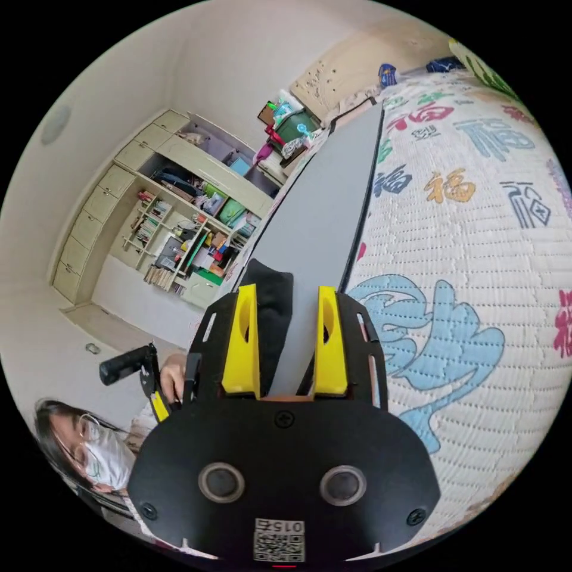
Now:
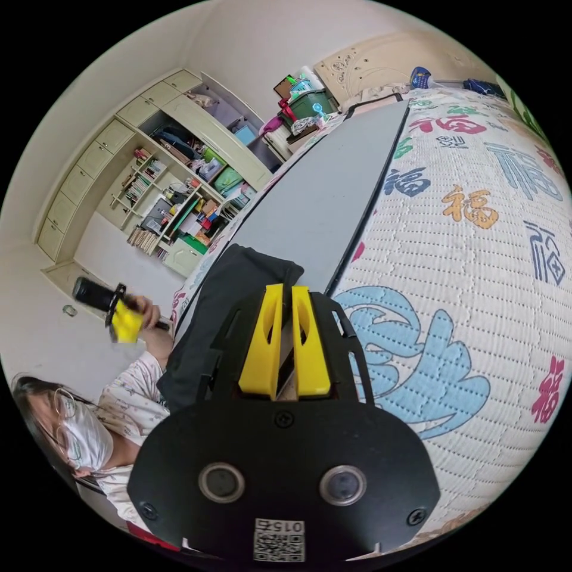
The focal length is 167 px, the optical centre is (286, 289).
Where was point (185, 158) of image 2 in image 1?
[188, 195]
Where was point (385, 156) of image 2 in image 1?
[370, 162]
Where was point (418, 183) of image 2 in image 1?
[402, 180]
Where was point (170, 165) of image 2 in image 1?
[174, 204]
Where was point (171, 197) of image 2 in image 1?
[180, 234]
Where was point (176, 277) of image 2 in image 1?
[195, 310]
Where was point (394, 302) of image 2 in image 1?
[399, 284]
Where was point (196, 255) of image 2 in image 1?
[213, 287]
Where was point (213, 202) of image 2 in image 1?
[221, 235]
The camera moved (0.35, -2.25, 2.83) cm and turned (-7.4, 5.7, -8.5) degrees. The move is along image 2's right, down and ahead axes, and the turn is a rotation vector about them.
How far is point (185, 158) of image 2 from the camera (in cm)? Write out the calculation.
Same point in image 1: (188, 195)
Lens distortion: too large to triangulate
Estimated depth ~ 200.2 cm
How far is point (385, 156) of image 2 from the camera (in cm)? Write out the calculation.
Same point in image 1: (370, 162)
Lens distortion: too large to triangulate
Estimated depth ~ 25.7 cm
